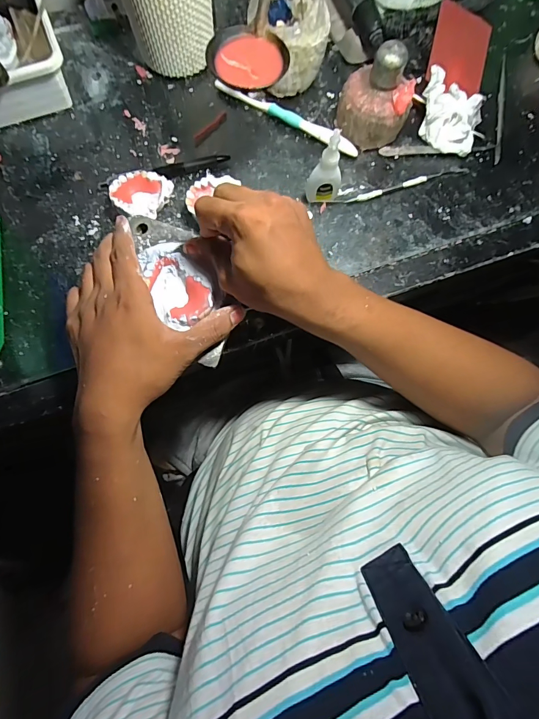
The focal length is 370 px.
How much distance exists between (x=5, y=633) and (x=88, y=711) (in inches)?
25.13

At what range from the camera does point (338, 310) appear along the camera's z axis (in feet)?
1.00

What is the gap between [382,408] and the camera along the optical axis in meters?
0.38

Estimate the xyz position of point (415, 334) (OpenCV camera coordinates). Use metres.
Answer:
(0.126, -0.022, 0.318)

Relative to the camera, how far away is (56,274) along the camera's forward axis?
379mm

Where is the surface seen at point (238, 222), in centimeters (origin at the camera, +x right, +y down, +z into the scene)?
(-2.3, -10.2, 27.3)

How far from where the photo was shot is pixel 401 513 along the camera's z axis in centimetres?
25.1

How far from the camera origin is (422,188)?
0.41 metres

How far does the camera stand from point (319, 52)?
39.0 centimetres

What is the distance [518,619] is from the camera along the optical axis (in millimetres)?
166

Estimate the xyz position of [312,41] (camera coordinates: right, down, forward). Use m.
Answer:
(0.044, -0.326, 0.375)

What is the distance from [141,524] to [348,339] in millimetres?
237

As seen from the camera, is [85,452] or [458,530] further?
[85,452]

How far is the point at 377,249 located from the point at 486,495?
0.27m

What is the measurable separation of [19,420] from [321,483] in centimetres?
28.8

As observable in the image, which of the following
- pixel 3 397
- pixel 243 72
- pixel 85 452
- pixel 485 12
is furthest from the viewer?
pixel 485 12

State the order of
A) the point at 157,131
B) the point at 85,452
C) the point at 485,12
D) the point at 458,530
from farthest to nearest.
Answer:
the point at 485,12 → the point at 157,131 → the point at 85,452 → the point at 458,530

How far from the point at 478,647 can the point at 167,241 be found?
0.36 m

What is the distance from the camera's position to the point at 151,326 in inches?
11.66

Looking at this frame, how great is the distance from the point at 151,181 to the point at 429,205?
30.3 cm

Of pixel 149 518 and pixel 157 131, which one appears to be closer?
pixel 149 518

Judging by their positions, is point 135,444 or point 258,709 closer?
point 258,709

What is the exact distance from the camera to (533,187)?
41.7 cm
